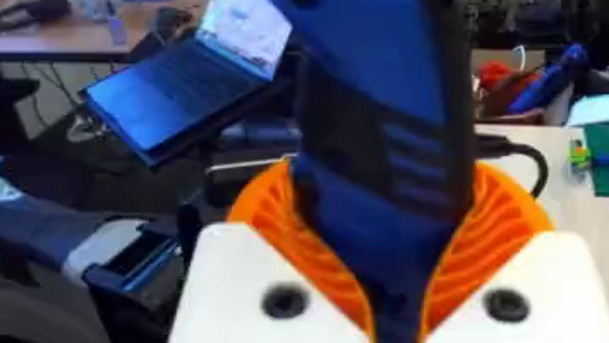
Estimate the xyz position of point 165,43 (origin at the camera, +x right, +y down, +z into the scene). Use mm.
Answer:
(-340, -318, 1581)

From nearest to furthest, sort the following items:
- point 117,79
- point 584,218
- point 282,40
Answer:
point 584,218
point 282,40
point 117,79

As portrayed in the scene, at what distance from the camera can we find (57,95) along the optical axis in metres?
2.955

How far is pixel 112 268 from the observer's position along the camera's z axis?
0.408 metres

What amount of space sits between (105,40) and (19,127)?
2.107 ft

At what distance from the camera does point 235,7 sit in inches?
46.26

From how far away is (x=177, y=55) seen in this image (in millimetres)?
1237

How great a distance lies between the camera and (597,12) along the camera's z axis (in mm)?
2343

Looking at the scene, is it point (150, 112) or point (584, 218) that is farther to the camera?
point (150, 112)

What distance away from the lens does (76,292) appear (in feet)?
1.384

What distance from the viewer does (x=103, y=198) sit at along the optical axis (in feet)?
8.091

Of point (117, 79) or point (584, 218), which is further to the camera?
point (117, 79)

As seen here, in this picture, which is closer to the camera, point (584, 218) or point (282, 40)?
point (584, 218)

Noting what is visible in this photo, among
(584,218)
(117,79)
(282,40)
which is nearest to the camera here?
(584,218)

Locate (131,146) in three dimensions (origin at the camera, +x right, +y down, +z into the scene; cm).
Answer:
(-26.2, -4.0, 99.5)

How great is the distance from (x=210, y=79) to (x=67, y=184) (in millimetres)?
788

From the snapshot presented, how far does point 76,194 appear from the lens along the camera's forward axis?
1709 millimetres

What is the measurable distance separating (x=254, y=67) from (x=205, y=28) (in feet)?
0.658

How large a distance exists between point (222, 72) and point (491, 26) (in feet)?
6.241

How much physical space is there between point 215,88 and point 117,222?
0.682m

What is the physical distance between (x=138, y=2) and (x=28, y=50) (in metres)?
0.347

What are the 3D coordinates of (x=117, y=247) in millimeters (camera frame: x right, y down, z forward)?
(-118, 48, 421)

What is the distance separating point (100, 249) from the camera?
0.423 m
